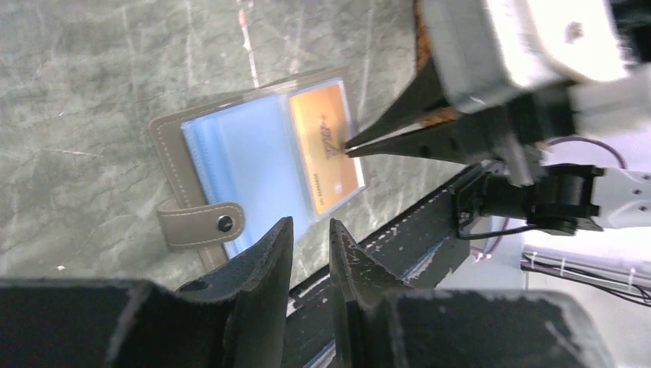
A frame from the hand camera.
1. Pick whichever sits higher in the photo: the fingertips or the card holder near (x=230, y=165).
the card holder near (x=230, y=165)
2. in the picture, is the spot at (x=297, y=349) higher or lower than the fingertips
lower
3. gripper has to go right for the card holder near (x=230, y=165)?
no
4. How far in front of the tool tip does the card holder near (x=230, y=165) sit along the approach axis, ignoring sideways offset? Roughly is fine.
approximately 5 cm
